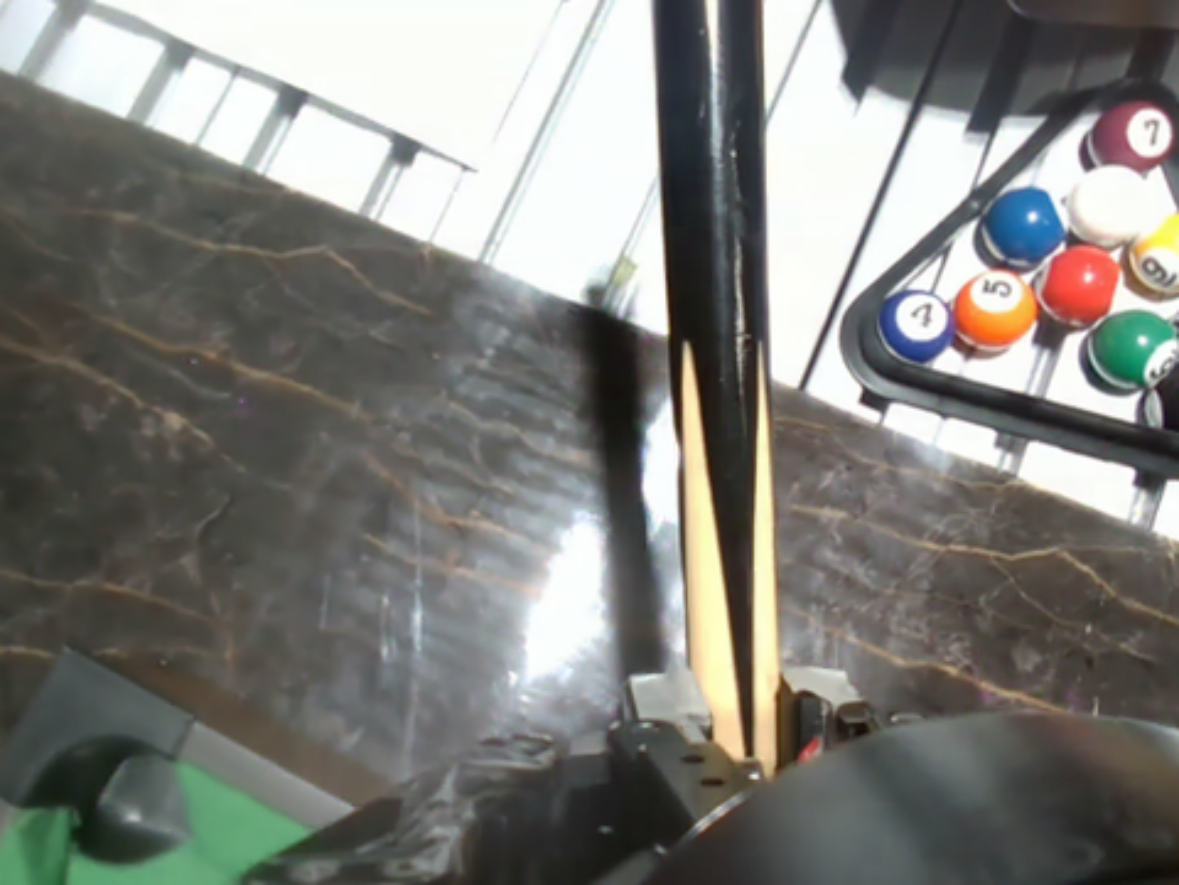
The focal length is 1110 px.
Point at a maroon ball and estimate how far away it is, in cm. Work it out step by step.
Pixel: (1131, 136)
Opposite edges: (1125, 166), (1138, 101)
Apparent size = √((1138 - 1125)² + (166 - 101)²) = 66 px
Real size ≈ 2.2 cm
Distance = focal length · real size / apparent size = 1110 · 2.2 / 66 = 37.0 cm
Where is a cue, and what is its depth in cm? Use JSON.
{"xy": [720, 175], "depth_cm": 17.2}
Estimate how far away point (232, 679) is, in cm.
34.7
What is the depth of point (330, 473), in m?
0.36
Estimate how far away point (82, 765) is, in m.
0.28
